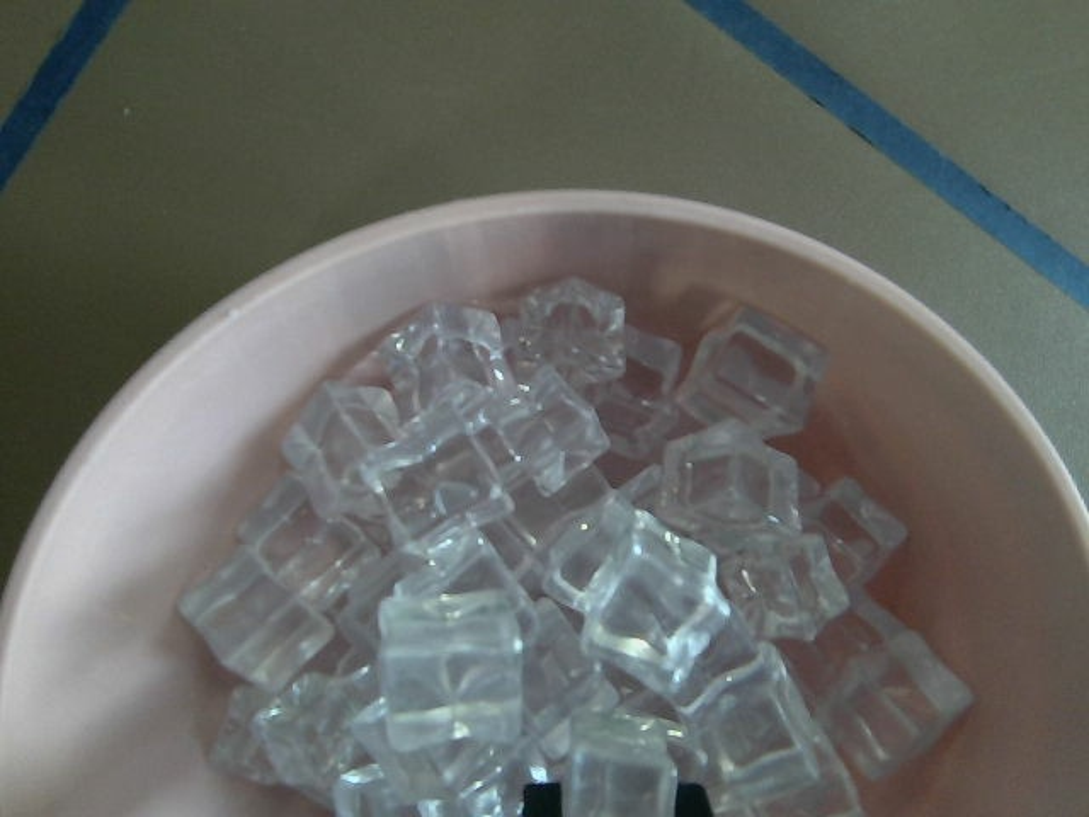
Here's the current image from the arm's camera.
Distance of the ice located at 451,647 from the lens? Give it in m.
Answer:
I'd estimate 0.166 m.
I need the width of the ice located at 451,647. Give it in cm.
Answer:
roughly 3.0 cm
